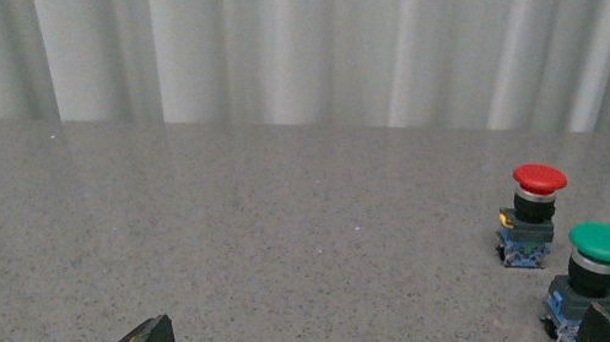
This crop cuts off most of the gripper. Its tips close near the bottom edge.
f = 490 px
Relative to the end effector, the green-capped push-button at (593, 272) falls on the right.
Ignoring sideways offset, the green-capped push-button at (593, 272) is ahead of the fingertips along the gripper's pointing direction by 15.4 cm.
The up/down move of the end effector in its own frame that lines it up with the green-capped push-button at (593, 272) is 9.7 cm down.
